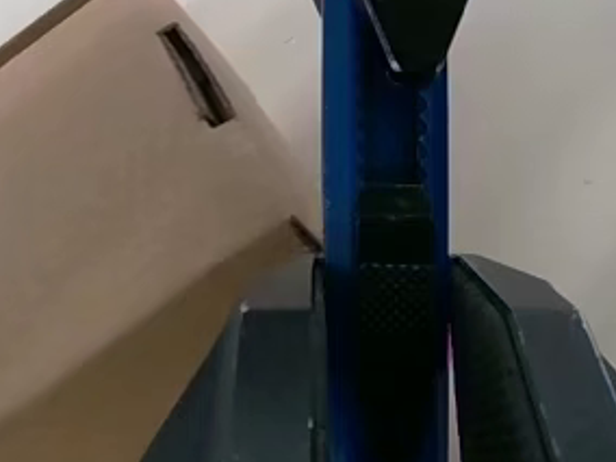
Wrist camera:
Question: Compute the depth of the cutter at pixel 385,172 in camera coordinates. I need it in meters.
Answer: 0.098

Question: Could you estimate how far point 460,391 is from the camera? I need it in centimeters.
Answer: 9.1

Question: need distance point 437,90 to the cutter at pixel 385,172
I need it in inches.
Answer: 0.4

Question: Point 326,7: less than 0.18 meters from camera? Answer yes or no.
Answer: Yes

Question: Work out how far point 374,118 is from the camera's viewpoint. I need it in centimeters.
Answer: 9.8

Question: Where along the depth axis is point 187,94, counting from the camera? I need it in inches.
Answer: 5.6

